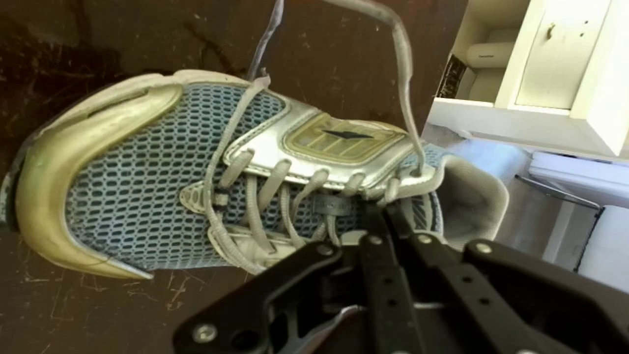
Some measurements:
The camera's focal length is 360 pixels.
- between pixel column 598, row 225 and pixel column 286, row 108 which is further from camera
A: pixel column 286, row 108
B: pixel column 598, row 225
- B: pixel column 598, row 225
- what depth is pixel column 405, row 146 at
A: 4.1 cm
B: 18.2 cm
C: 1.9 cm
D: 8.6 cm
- B: 18.2 cm
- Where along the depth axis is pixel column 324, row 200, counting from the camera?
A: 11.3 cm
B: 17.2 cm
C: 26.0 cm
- B: 17.2 cm
